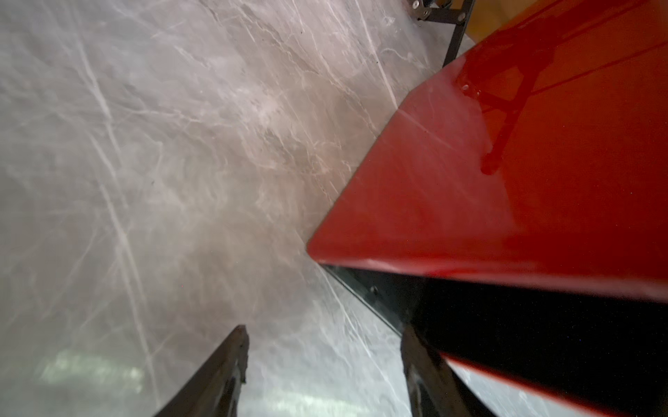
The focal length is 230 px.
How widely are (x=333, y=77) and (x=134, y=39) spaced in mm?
124

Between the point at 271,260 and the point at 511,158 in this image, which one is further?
the point at 271,260

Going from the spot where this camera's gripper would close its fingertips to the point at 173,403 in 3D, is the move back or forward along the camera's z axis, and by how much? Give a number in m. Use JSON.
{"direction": "back", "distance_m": 0.037}

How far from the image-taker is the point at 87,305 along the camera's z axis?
9.8 centimetres

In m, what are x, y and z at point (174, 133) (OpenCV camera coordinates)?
(-0.082, -0.036, 0.126)

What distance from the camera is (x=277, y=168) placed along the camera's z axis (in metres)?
0.148

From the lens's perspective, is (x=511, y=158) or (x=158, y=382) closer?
(x=511, y=158)

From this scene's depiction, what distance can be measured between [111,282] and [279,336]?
3.22 inches

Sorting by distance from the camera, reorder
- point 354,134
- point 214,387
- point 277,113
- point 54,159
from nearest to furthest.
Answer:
point 214,387
point 54,159
point 277,113
point 354,134

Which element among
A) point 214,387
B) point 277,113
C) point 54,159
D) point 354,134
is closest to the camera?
point 214,387

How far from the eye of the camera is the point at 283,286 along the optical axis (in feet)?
0.443

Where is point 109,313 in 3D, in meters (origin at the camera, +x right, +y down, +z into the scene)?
(-0.094, 0.044, 0.101)

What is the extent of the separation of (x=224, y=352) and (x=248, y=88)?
138 millimetres

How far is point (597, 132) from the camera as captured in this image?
6.6cm

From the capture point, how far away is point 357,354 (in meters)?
0.146

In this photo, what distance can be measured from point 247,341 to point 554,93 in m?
0.148

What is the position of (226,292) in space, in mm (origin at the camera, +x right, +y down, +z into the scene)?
(-52, 42, 122)

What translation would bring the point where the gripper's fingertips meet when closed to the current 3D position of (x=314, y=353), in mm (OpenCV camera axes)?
(-7, 30, 40)

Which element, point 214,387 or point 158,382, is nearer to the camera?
point 214,387

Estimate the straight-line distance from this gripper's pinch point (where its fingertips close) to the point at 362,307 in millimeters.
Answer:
65

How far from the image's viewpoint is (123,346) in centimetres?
10.1

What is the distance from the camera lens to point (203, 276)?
0.389 ft

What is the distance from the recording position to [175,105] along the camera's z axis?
12.9cm

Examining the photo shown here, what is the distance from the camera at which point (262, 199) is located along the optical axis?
0.457 ft

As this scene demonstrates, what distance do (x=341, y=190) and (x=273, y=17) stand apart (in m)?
0.128

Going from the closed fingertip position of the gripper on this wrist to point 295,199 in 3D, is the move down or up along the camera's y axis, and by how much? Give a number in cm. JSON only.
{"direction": "up", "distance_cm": 5.4}

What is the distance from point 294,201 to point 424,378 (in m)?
0.104
